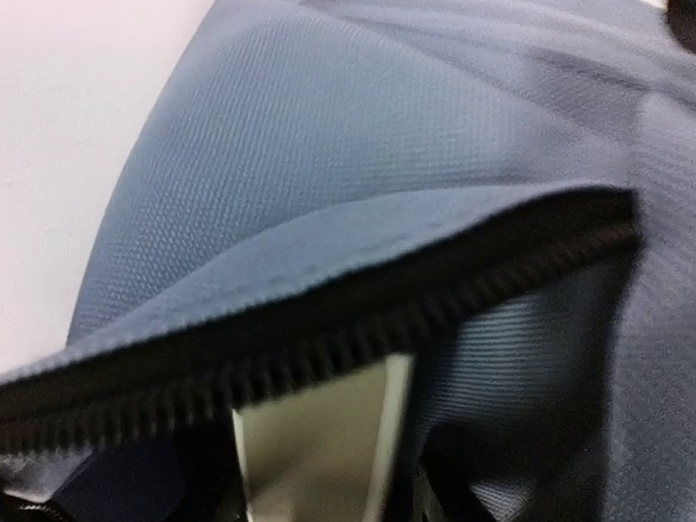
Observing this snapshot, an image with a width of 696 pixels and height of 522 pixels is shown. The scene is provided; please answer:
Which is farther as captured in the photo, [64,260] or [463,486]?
[64,260]

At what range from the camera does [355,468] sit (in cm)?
7.6

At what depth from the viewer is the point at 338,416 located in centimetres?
7.2

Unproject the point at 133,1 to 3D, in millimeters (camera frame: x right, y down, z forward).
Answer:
(-270, -334, 394)

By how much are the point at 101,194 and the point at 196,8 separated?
0.939 feet

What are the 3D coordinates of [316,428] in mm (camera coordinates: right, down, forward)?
(-6, 32, 72)

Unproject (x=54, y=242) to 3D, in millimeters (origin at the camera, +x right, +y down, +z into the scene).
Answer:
(-357, -24, 405)

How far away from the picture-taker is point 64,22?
340mm

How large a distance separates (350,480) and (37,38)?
20.90 inches

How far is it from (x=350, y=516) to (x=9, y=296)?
1.656ft

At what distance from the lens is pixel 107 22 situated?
1.246 feet

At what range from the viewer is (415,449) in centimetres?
8.0

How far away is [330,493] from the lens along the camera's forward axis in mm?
78

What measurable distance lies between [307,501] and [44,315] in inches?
19.74

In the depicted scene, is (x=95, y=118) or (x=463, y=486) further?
(x=95, y=118)

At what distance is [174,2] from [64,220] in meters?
0.32

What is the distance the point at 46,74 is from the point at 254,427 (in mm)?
497

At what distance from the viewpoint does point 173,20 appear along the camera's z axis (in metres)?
0.44

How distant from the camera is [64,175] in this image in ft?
1.30

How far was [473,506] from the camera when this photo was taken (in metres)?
0.07

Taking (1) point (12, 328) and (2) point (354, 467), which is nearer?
(2) point (354, 467)
